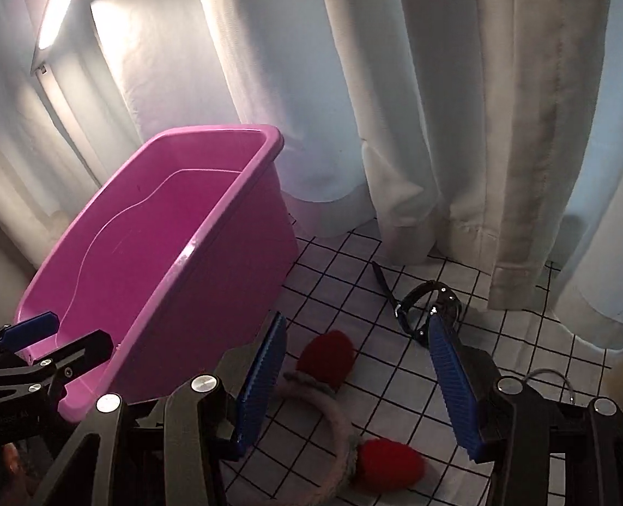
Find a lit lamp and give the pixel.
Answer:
(59, 8)

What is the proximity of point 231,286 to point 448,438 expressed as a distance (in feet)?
0.880

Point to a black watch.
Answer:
[424, 308]

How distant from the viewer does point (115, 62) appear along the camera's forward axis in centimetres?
36.3

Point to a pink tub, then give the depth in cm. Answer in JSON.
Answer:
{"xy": [225, 264], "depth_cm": 31.9}

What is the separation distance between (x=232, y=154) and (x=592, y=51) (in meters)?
0.397

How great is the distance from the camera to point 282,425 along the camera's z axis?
335mm

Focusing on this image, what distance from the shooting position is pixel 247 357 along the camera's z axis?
9.3 cm

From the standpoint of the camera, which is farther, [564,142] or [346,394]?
[346,394]

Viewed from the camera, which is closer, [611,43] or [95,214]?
[611,43]

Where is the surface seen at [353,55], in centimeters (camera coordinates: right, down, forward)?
(3.0, -16.4, 24.4)

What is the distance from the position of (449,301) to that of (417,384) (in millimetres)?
95

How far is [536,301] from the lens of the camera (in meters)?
0.332

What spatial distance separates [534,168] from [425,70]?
0.123 meters

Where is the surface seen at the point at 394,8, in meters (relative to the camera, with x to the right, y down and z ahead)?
(0.061, -0.198, 0.213)

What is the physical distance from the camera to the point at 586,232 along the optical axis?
0.252m

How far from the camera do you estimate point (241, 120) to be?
0.414m

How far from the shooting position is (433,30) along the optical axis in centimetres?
21.0

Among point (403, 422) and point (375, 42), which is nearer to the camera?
point (375, 42)

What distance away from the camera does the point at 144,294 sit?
0.481 metres
